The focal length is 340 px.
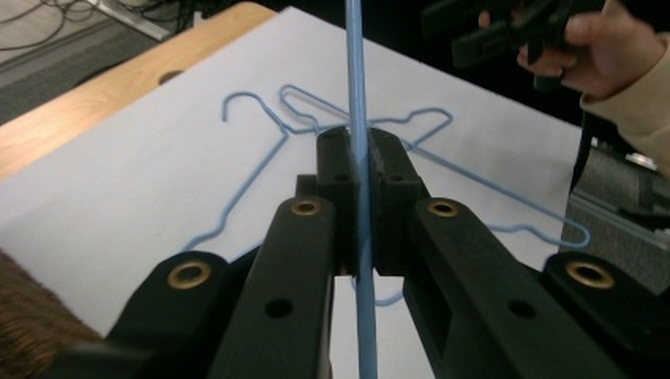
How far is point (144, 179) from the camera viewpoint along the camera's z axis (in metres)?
0.349

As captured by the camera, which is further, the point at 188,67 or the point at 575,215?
the point at 575,215

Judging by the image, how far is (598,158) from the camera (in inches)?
55.92

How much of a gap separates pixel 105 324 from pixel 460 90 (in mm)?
497

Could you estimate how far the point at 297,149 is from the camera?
0.399 metres

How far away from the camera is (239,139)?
397mm

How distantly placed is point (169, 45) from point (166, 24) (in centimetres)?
141.4

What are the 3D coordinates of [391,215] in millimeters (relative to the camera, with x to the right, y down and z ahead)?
(14, 6, 86)

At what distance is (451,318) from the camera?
0.065 metres

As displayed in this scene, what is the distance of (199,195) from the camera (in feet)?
1.136

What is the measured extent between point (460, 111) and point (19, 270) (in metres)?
0.502

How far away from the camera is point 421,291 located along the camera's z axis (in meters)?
0.077

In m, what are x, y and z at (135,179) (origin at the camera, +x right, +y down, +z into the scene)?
(-0.204, -0.011, 0.348)

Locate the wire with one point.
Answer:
(364, 182)

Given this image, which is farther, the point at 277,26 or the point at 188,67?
the point at 277,26

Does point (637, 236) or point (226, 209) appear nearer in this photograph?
point (226, 209)

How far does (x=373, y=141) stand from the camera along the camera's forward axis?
10.8cm
